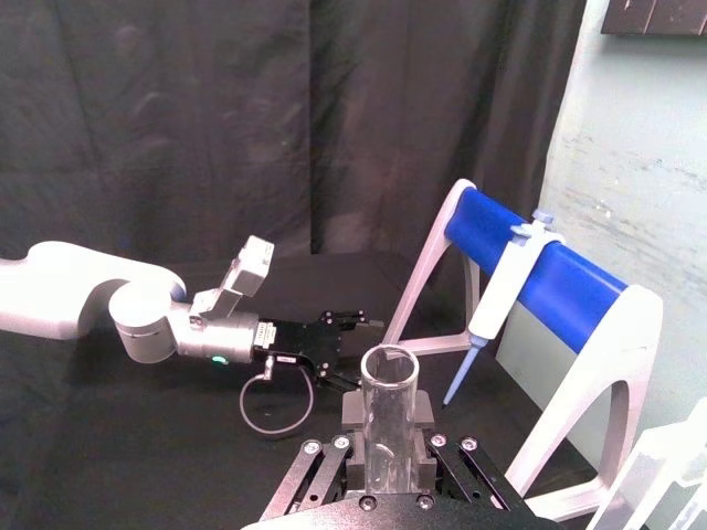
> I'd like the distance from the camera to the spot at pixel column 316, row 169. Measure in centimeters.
The spot at pixel column 316, row 169 sits 85.0 cm from the camera.
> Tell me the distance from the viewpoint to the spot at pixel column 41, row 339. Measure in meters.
The estimated depth of the spot at pixel column 41, row 339 from the camera is 0.869 m.
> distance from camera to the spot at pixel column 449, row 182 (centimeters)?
From the lens, the spot at pixel column 449, row 182 is about 91.1 cm away.
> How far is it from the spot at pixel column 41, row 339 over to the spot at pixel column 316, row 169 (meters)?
The 3D distance between the spot at pixel column 41, row 339 and the spot at pixel column 316, row 169 comes to 0.651 m.
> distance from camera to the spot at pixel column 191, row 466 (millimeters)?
The spot at pixel column 191, row 466 has a depth from the camera of 463 mm.
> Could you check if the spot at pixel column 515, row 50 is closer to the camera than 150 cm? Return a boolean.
true
